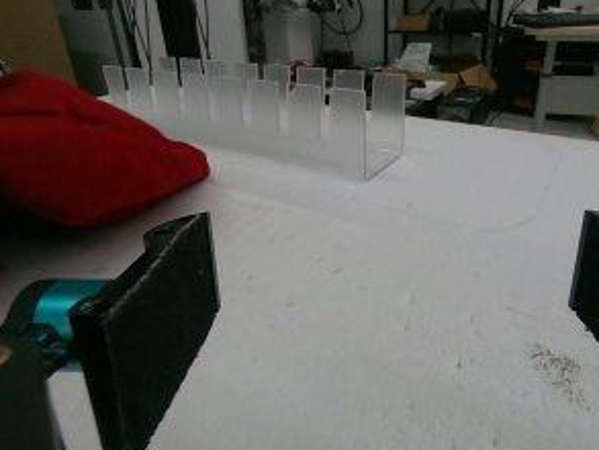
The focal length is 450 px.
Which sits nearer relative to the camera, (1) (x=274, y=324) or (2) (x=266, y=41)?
(1) (x=274, y=324)

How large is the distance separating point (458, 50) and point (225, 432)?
3.31 meters

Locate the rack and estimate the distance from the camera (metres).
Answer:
(264, 111), 0.355 metres

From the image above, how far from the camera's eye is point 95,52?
211.3cm

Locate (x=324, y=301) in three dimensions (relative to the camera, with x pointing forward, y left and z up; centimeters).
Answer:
(20.9, -1.2, -3.6)

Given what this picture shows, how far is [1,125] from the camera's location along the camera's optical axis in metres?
0.24

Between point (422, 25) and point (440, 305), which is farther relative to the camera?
point (422, 25)

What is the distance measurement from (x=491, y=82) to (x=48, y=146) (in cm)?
250.6

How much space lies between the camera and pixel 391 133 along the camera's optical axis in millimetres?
360

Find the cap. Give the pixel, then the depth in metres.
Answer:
[45,146], 0.244 metres

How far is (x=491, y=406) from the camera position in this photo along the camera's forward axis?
150mm

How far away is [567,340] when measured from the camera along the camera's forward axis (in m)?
0.17

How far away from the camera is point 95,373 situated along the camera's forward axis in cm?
6.8

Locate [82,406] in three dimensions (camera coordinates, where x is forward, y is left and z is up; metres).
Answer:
(0.170, 0.078, -0.066)

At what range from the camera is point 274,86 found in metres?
0.34

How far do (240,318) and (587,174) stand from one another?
0.28 m

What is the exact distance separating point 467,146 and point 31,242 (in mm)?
336

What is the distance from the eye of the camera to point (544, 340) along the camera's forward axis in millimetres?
173

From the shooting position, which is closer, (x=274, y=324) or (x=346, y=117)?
(x=274, y=324)
